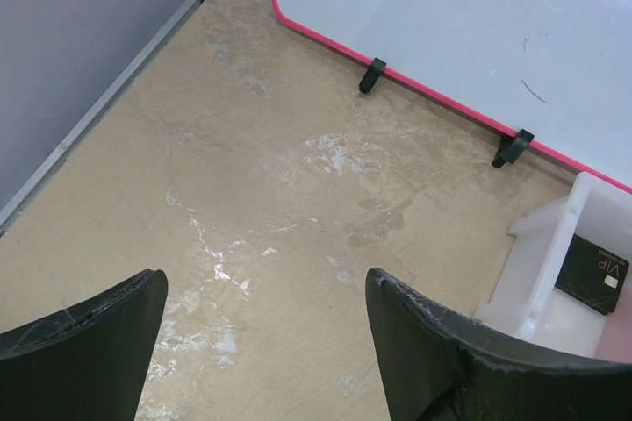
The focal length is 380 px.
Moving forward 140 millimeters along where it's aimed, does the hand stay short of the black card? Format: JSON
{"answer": false}
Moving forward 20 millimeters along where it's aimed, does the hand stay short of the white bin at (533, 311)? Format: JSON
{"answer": true}
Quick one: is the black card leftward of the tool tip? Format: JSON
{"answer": false}
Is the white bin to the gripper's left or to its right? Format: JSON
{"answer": "right"}
